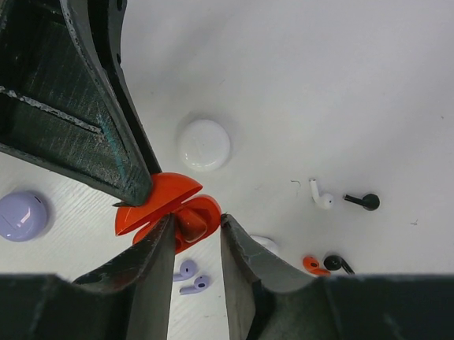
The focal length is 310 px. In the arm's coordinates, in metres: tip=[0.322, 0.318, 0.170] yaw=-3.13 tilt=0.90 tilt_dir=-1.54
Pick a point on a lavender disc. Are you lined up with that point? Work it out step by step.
Lavender disc: pixel (21, 216)
Going straight down, the gripper lands at: (198, 219)
Gap right in the picture ≈ -0.174 m
Gap up in the picture ≈ -0.011 m
Picture right, in the arm's axes = (cos(yaw), sin(yaw)) = (cos(-3.13), sin(-3.13)) = (-1.000, -0.012)
Picture up, in the arm's axes = (-sin(yaw), cos(yaw)) = (0.012, -1.000)
Move = gap right × picture right + gap up × picture up = -0.174 × (-1.000, -0.012) + (-0.011) × (0.012, -1.000) = (0.174, 0.013) m
Goal = tip + move = (0.322, 0.318) + (0.174, 0.013) = (0.496, 0.331) m
Length of the move = √(0.174² + 0.013²) = 0.174 m
Lined up (within 0.02 m)? 0.174 ≥ 0.02, so no
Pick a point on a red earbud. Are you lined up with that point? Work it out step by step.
Red earbud: pixel (191, 225)
Going straight down, the gripper lands at: (198, 219)
Gap right in the picture ≈ -0.003 m
Gap up in the picture ≈ -0.003 m
Picture right, in the arm's axes = (cos(yaw), sin(yaw)) = (cos(-3.13), sin(-3.13)) = (-1.000, -0.012)
Picture up, in the arm's axes = (-sin(yaw), cos(yaw)) = (0.012, -1.000)
Move = gap right × picture right + gap up × picture up = -0.003 × (-1.000, -0.012) + (-0.003) × (0.012, -1.000) = (0.003, 0.003) m
Goal = tip + move = (0.322, 0.318) + (0.003, 0.003) = (0.325, 0.321) m
Length of the move = √(0.003² + 0.003²) = 0.004 m
Lined up (within 0.02 m)? 0.004 < 0.02, so yes
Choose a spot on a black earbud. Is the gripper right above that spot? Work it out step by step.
Black earbud: pixel (363, 201)
Going straight down, the gripper lands at: (198, 219)
Gap right in the picture ≈ 0.154 m
Gap up in the picture ≈ 0.002 m
Picture right, in the arm's axes = (cos(yaw), sin(yaw)) = (cos(-3.13), sin(-3.13)) = (-1.000, -0.012)
Picture up, in the arm's axes = (-sin(yaw), cos(yaw)) = (0.012, -1.000)
Move = gap right × picture right + gap up × picture up = 0.154 × (-1.000, -0.012) + 0.002 × (0.012, -1.000) = (-0.154, -0.004) m
Goal = tip + move = (0.322, 0.318) + (-0.154, -0.004) = (0.168, 0.314) m
Length of the move = √((-0.154)² + (-0.004)²) = 0.154 m
Lined up (within 0.02 m)? 0.154 ≥ 0.02, so no
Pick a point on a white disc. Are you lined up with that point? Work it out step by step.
White disc: pixel (203, 145)
Going straight down, the gripper lands at: (198, 219)
Gap right in the picture ≈ 0.002 m
Gap up in the picture ≈ 0.055 m
Picture right, in the arm's axes = (cos(yaw), sin(yaw)) = (cos(-3.13), sin(-3.13)) = (-1.000, -0.012)
Picture up, in the arm's axes = (-sin(yaw), cos(yaw)) = (0.012, -1.000)
Move = gap right × picture right + gap up × picture up = 0.002 × (-1.000, -0.012) + 0.055 × (0.012, -1.000) = (-0.001, -0.055) m
Goal = tip + move = (0.322, 0.318) + (-0.001, -0.055) = (0.321, 0.263) m
Length of the move = √((-0.001)² + (-0.055)²) = 0.055 m
Lined up (within 0.02 m)? 0.055 ≥ 0.02, so no
